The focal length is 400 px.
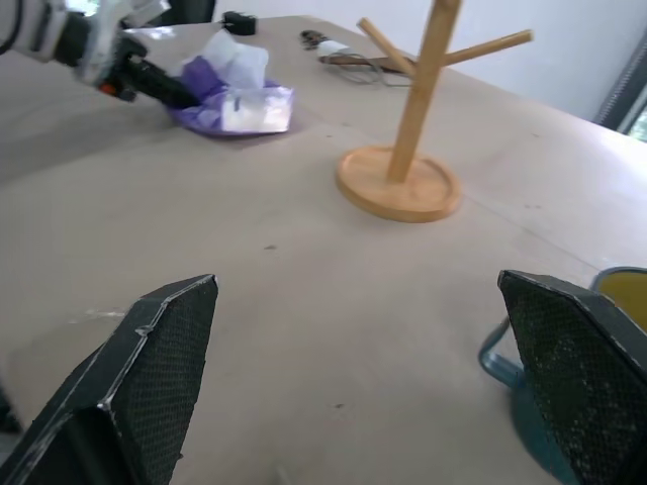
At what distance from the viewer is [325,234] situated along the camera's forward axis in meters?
0.318

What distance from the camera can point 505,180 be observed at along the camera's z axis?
427 mm

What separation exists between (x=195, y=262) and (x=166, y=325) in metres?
0.212

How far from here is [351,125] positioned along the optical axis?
47.4 centimetres

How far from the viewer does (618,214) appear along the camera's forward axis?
399 millimetres

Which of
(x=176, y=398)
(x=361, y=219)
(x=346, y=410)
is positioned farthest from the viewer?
(x=361, y=219)

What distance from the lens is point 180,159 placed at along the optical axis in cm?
37.8

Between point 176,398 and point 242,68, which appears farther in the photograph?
point 242,68

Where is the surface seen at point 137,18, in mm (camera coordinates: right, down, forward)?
(-177, -221, 381)

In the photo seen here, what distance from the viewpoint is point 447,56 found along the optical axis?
0.322 metres

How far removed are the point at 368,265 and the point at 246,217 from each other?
106mm

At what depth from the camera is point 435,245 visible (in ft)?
1.076

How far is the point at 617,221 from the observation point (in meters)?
0.389

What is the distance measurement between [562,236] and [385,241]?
0.172 meters

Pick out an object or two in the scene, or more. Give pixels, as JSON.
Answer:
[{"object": "mug", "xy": [539, 437]}]

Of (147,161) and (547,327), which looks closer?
(547,327)

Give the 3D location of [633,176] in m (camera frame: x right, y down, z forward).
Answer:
(0.383, -0.083, 0.477)

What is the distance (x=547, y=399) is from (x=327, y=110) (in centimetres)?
46.5
